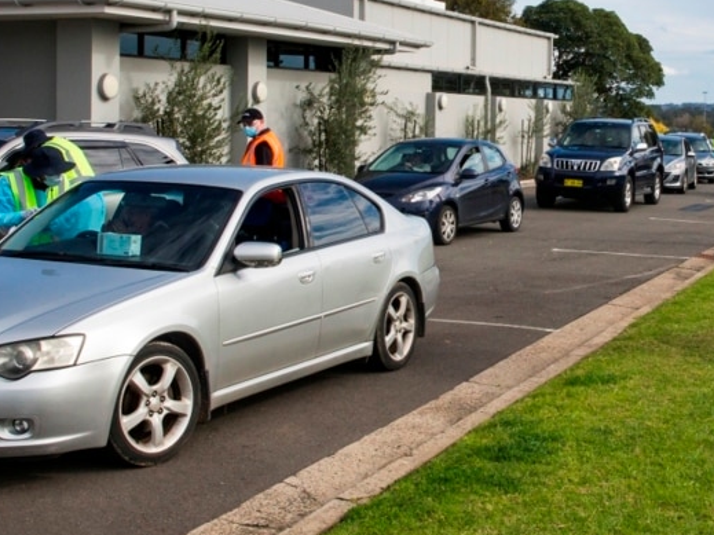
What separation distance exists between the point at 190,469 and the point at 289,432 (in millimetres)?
881

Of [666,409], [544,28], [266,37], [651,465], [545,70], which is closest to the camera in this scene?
[651,465]

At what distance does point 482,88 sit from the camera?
37.9 m

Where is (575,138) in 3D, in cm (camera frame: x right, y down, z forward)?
(471, -279, 2707)

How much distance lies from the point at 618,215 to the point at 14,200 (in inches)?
681

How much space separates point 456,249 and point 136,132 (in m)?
6.35

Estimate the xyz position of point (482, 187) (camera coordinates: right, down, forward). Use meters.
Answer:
(1.86, -1.19, 18.86)

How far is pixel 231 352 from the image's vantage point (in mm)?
7208

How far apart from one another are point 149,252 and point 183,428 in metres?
1.09

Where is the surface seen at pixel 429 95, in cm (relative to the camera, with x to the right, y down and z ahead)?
(194, -458, 3380)

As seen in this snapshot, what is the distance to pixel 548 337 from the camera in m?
10.4

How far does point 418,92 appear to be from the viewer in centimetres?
3324

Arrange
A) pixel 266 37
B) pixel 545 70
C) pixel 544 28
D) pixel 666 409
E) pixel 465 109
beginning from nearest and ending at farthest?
pixel 666 409 < pixel 266 37 < pixel 465 109 < pixel 545 70 < pixel 544 28

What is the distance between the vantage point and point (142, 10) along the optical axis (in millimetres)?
19983

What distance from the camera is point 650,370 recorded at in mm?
8226

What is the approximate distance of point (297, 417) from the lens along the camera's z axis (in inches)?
305

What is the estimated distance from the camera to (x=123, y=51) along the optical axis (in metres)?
21.7

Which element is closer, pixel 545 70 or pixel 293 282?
pixel 293 282

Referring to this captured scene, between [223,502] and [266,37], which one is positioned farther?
[266,37]

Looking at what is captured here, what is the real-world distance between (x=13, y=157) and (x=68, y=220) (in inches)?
112

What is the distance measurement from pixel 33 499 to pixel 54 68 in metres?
15.5

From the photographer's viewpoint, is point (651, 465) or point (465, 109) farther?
point (465, 109)

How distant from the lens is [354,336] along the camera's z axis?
8473mm
